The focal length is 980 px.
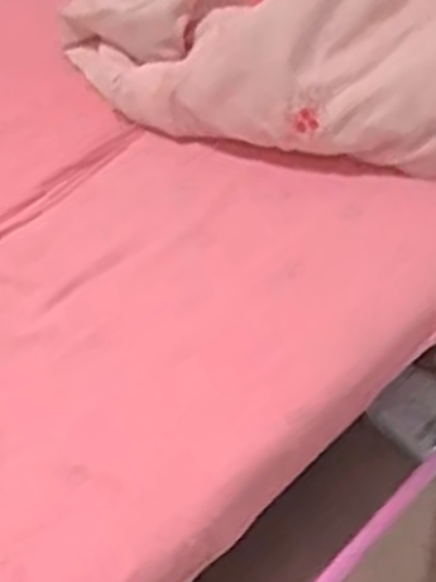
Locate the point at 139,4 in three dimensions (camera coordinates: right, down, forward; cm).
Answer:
(-9.6, -34.7, 123.9)

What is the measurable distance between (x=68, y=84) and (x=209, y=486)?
0.588m

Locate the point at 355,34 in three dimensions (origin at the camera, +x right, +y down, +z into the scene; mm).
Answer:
(166, -305, 1212)

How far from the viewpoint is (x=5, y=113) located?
50.67 inches

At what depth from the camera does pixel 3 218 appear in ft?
3.939

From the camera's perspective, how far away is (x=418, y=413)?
1426mm

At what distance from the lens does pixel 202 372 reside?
1120 mm

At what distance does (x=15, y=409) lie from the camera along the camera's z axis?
106.4cm

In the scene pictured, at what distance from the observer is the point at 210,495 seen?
1021mm

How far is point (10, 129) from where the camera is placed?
1.281 metres

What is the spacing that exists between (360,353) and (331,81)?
13.30 inches

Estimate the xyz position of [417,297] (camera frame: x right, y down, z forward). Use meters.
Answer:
(0.235, 0.009, 1.151)

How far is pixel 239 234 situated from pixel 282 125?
0.476 ft

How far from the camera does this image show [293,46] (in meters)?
1.205

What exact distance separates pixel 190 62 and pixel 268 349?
38.1 cm

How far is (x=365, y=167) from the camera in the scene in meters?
1.239

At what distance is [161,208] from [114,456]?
0.315 meters
